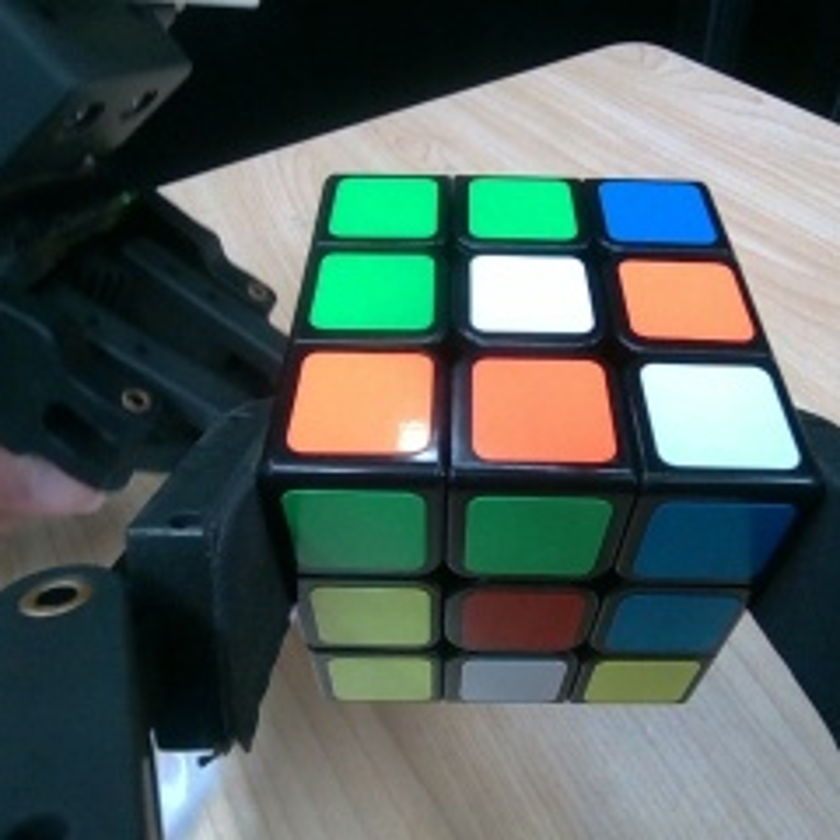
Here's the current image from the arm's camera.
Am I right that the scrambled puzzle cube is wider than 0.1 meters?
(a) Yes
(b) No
b
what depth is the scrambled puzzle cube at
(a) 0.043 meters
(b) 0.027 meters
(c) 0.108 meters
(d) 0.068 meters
d
